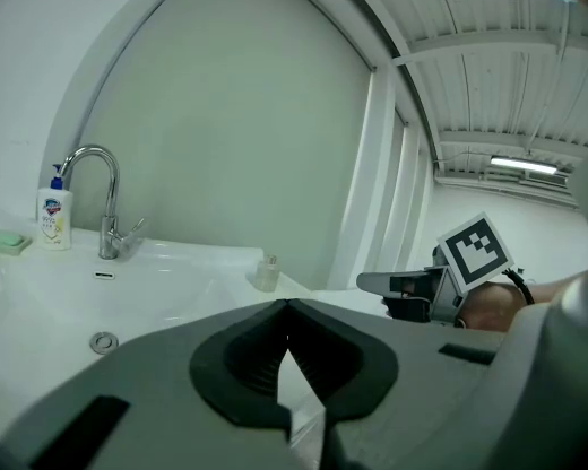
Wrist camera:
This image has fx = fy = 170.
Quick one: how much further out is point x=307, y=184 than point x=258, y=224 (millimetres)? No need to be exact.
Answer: 166
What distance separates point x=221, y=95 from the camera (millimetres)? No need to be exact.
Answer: 537
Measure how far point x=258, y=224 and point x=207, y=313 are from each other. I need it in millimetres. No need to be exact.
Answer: 503
